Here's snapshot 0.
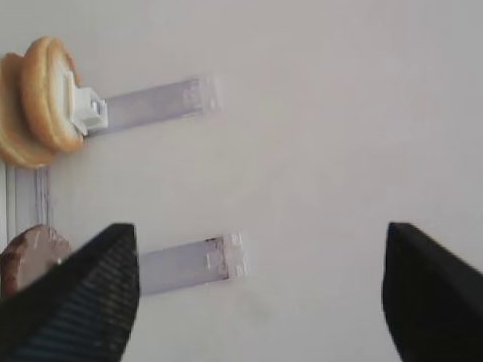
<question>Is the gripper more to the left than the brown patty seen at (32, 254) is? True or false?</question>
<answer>false</answer>
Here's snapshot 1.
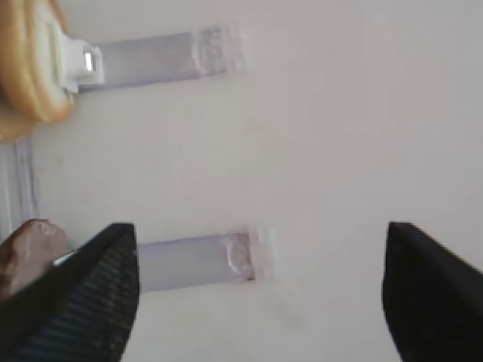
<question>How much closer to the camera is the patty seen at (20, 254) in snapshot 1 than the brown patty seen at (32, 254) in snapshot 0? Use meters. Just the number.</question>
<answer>0.070</answer>
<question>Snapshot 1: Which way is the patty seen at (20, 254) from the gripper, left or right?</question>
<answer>left</answer>
